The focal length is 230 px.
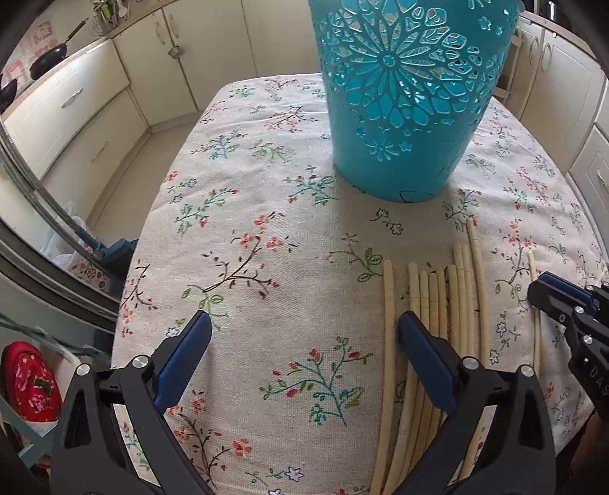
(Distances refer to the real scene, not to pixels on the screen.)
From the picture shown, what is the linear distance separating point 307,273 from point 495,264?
0.130 meters

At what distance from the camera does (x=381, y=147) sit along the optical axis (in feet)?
0.391

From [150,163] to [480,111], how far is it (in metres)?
1.284

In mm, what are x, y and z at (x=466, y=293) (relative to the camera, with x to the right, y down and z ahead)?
(98, 28, 114)

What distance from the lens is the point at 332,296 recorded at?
124 millimetres

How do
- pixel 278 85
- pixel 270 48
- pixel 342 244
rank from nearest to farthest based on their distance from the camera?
pixel 342 244 → pixel 278 85 → pixel 270 48

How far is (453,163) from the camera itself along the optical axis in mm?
122

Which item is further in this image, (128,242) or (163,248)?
(128,242)

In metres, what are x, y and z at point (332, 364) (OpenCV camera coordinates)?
(0.015, 0.058, 0.105)

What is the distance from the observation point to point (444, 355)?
70 millimetres

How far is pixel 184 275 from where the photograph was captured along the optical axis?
0.449ft

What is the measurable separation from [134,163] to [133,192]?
27.8cm

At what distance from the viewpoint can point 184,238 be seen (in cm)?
15.2

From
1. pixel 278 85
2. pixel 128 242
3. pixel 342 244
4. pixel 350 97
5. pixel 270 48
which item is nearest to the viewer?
pixel 350 97

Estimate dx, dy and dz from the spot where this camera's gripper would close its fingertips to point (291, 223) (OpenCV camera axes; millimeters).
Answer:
(-7, -50, 20)

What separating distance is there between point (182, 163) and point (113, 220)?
0.949 m

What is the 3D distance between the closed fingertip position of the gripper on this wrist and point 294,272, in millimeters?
21

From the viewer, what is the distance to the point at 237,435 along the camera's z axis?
8.7 centimetres

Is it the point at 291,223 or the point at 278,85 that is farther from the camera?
the point at 278,85

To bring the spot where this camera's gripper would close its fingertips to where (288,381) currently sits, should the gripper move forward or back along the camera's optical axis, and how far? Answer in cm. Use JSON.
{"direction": "back", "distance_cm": 2.9}

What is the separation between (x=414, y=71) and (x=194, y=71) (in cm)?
121.0

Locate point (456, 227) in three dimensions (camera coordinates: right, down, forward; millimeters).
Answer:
(108, -14, 139)

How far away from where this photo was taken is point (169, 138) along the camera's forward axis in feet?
3.451

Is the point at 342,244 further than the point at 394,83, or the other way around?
the point at 342,244

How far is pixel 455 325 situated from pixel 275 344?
0.099m

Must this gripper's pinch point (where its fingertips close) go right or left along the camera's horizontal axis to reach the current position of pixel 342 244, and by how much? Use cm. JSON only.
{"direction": "right", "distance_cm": 2.4}

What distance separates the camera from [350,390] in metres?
0.097
